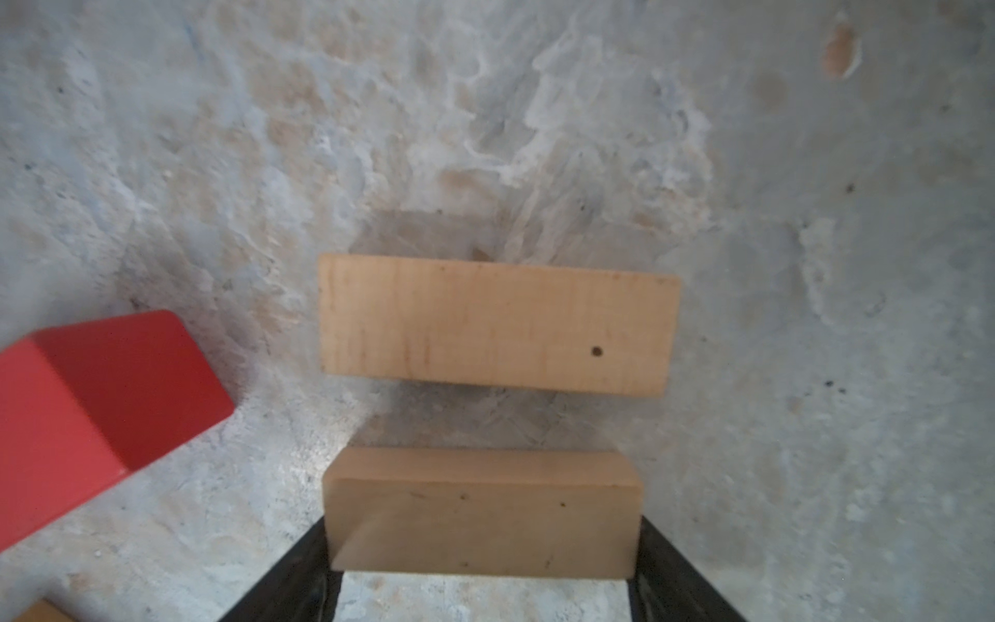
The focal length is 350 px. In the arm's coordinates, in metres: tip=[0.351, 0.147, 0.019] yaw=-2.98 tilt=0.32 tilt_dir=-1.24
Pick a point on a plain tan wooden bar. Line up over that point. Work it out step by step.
Plain tan wooden bar: at (423, 510)
Spot straight below the gripper: (475, 535)
Error right in the image ≈ -0.011 m
Error up in the image ≈ 0.015 m
Image right, in the arm's axes = (cos(yaw), sin(yaw)) = (cos(-2.98), sin(-2.98)) = (-0.987, -0.161)
Image up, in the arm's axes = (-sin(yaw), cos(yaw)) = (0.161, -0.987)
Move = error right · image right + error up · image up = -0.011 · (-0.987, -0.161) + 0.015 · (0.161, -0.987) = (0.013, -0.013) m
Target = tip + move = (0.351, 0.147) + (0.013, -0.013) = (0.364, 0.134) m
Length of the move = √(0.013² + (-0.013)²) = 0.018 m
Lined up before the move (within 0.02 m)? 0.018 < 0.02, so yes
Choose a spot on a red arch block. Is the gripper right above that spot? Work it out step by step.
Red arch block: at (112, 390)
Spot straight below the gripper: (475, 535)
Error right in the image ≈ -0.071 m
Error up in the image ≈ 0.044 m
Image right, in the arm's axes = (cos(yaw), sin(yaw)) = (cos(-2.98), sin(-2.98)) = (-0.987, -0.161)
Image up, in the arm's axes = (-sin(yaw), cos(yaw)) = (0.161, -0.987)
Move = error right · image right + error up · image up = -0.071 · (-0.987, -0.161) + 0.044 · (0.161, -0.987) = (0.077, -0.032) m
Target = tip + move = (0.351, 0.147) + (0.077, -0.032) = (0.428, 0.115) m
Length of the move = √(0.077² + (-0.032)²) = 0.083 m
Lined up (within 0.02 m)? 0.083 ≥ 0.02, so no
